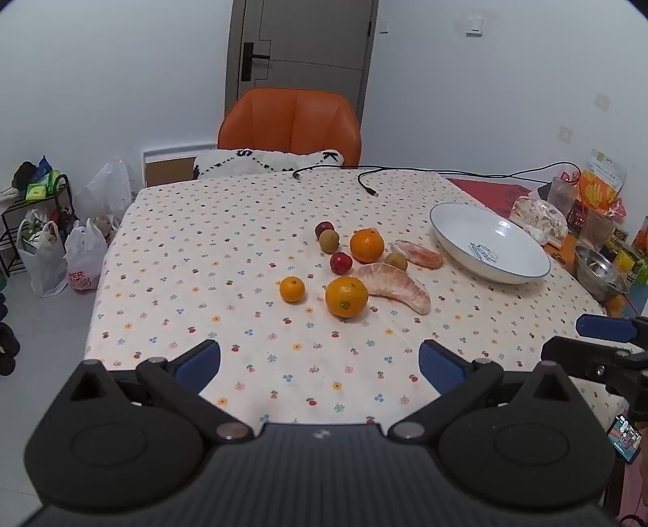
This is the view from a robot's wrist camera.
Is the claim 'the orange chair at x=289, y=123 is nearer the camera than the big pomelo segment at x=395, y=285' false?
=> yes
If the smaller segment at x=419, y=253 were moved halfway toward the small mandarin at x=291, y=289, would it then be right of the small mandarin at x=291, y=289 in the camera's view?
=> yes
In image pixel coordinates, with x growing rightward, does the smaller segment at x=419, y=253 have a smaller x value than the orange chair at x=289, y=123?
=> no
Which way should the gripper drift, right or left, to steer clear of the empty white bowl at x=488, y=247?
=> left
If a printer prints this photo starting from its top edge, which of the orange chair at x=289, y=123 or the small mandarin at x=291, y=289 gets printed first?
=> the orange chair
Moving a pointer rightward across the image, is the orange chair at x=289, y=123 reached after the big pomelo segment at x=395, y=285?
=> no
